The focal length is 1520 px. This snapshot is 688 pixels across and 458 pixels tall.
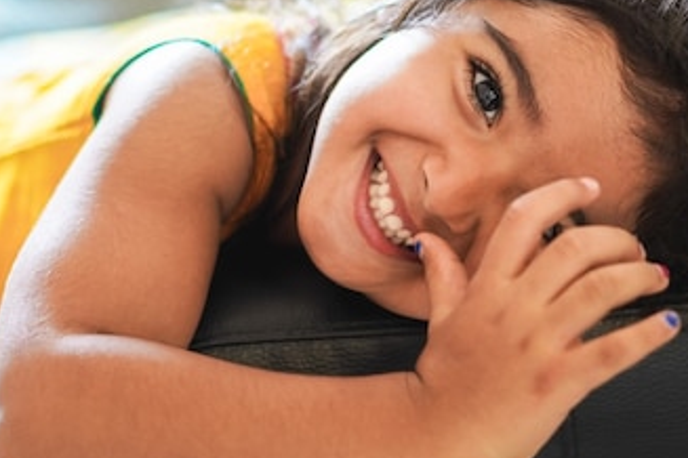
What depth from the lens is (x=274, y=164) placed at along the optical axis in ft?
3.29

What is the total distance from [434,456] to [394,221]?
174mm

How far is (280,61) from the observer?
1035 mm

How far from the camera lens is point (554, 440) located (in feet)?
2.49

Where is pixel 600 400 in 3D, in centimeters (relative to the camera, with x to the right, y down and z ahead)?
(12, 8, 76)

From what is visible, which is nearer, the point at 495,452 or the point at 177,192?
the point at 495,452

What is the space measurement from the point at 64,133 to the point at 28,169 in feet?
0.16

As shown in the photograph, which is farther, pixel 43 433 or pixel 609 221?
pixel 609 221

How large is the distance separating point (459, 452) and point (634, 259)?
141mm

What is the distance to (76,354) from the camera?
77 centimetres

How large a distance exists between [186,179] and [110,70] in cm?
16

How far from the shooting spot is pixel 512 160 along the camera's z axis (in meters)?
0.87

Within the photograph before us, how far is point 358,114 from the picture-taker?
2.93 feet

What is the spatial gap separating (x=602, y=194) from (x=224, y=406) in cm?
27

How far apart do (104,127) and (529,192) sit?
0.26 meters

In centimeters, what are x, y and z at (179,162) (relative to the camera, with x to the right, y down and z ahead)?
(-10, -4, 89)

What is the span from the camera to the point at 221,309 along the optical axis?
82cm

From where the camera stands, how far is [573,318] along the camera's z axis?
0.74 meters

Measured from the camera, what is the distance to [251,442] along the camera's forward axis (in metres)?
0.74

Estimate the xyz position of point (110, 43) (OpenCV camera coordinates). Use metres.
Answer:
(-0.21, -0.17, 1.35)
